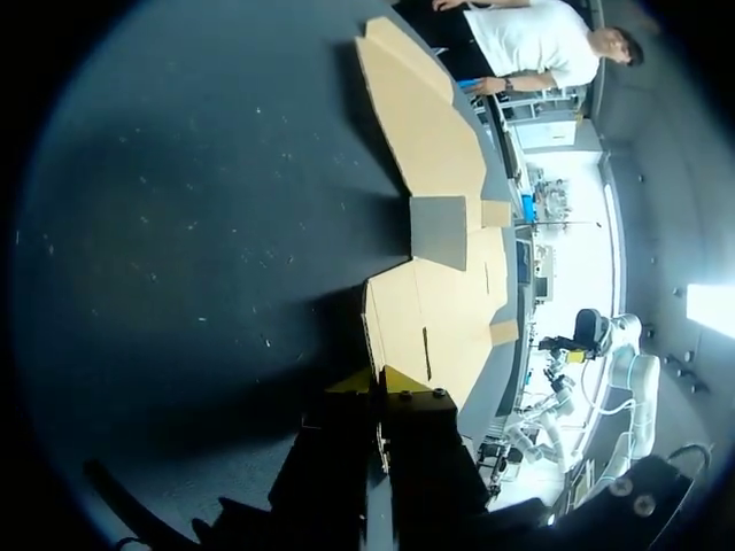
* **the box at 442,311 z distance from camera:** 0.184 meters.
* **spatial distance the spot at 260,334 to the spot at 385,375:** 0.056 meters.
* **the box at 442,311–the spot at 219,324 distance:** 0.158 meters.
